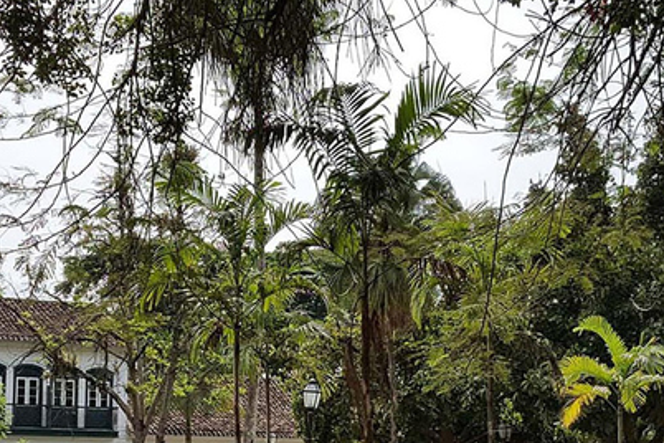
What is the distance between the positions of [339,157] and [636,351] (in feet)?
41.5

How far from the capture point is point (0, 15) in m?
5.54

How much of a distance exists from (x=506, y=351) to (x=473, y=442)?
1018 centimetres

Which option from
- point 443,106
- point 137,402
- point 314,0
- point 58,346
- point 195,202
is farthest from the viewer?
point 137,402

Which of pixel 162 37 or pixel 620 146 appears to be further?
pixel 620 146

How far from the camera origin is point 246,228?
1110cm

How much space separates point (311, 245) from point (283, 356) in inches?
201

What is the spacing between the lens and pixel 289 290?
11.7 m

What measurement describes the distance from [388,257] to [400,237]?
4.85 ft

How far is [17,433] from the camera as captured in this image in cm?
3981

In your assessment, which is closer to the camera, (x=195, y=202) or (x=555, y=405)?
(x=195, y=202)

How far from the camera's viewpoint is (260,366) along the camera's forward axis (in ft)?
48.6

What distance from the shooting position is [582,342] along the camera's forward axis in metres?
28.5

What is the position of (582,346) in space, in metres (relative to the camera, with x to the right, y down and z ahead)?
(5.97, 2.97, 28.42)

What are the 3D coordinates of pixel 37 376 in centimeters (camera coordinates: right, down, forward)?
(-980, 517, 4089)

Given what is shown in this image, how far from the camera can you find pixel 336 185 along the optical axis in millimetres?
8711

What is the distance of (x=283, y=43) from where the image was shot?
5.15 metres

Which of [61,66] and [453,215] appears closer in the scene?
[61,66]

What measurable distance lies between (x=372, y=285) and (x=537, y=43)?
534 cm

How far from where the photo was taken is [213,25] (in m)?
4.96

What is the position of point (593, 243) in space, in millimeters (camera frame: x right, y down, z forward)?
(2228, 188, 10155)

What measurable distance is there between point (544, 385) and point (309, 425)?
35.0 feet

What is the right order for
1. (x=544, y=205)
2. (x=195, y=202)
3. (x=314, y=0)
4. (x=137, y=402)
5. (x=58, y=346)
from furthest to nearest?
1. (x=137, y=402)
2. (x=58, y=346)
3. (x=195, y=202)
4. (x=544, y=205)
5. (x=314, y=0)
